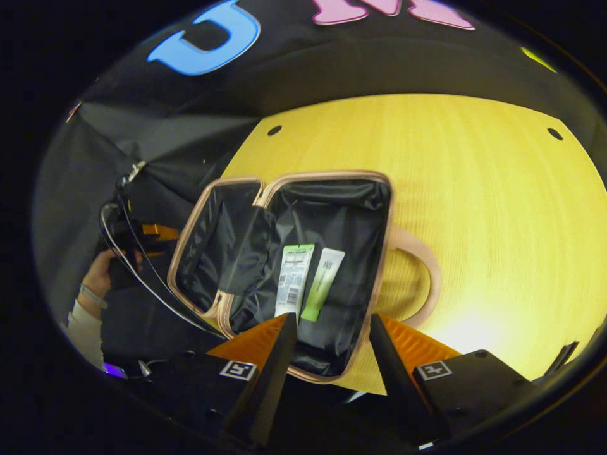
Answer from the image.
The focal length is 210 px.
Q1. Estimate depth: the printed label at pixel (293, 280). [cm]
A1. 28.8

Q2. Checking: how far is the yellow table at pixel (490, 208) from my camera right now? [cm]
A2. 21.3

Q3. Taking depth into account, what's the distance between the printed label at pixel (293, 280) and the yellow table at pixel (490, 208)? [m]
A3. 0.340

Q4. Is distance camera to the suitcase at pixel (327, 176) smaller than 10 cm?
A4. Nope.

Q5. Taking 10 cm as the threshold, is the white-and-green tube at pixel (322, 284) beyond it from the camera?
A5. Yep.

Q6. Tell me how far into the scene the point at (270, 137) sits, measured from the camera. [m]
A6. 0.586

